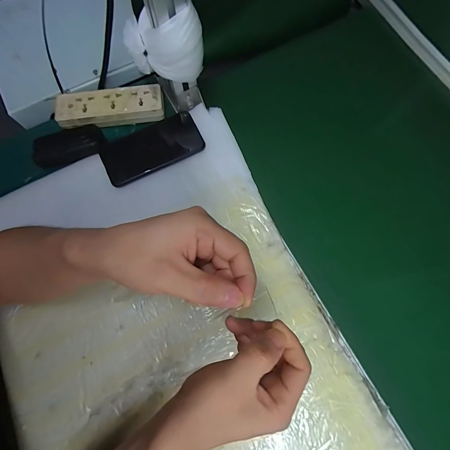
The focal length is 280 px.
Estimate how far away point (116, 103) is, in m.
0.455
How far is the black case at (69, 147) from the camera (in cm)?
45.4
